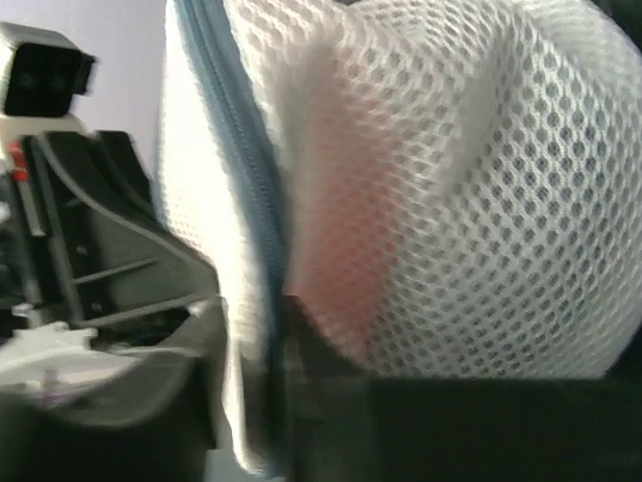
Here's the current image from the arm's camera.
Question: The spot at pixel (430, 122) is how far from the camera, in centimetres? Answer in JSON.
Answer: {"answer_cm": 11.7}

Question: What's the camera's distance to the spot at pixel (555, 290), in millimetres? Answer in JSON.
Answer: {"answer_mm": 130}

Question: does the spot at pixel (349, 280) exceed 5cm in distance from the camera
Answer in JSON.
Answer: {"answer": true}

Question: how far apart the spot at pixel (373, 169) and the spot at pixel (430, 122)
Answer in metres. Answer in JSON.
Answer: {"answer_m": 0.016}

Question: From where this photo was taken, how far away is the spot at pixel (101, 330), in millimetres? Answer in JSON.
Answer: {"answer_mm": 251}

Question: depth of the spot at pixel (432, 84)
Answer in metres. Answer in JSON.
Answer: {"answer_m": 0.114}

